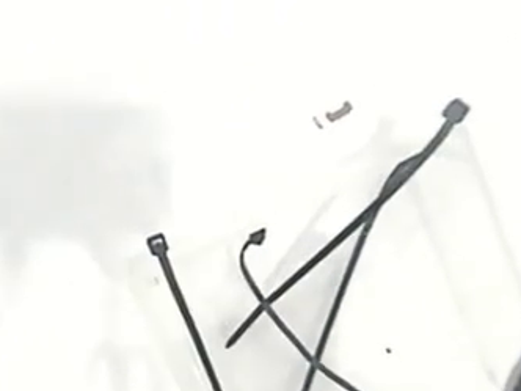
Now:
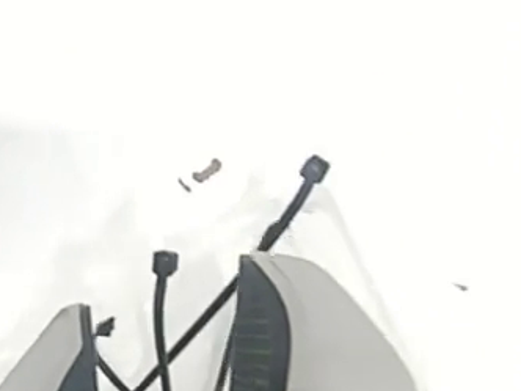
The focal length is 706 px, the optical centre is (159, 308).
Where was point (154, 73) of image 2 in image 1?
[313, 20]
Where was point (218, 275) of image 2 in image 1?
[343, 211]
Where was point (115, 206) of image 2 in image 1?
[265, 135]
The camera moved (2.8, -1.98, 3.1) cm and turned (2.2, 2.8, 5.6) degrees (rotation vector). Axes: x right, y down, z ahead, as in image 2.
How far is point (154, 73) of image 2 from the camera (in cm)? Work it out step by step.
In image 1: (313, 20)
Lens distortion: small
With the camera's turn undone = (313, 20) rotated by (-2.2, -2.8, -5.6) degrees = (248, 42)
Shift in x = 248 − 154 = 94 px
Pixels from centre = 248 − 159 = 89 px
Depth = (focal length × move right − pixels from centre × move ahead) / shift = (706 × 2.8 − 89 × 3.1) / 94 = (1976.8 − 275.9) / 94 = 1700.9 / 94 = 18.1 cm
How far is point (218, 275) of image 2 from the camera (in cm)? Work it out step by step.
In image 1: (343, 211)
Lens distortion: small
With the camera's turn undone = (343, 211) rotated by (-2.2, -2.8, -5.6) degrees = (297, 224)
Shift in x = 297 − 218 = 79 px
Pixels from centre = 297 − 159 = 138 px
Depth = (focal length × move right − pixels from centre × move ahead) / shift = (706 × 2.8 − 138 × 3.1) / 79 = (1976.8 − 427.8) / 79 = 1549 / 79 = 19.6 cm
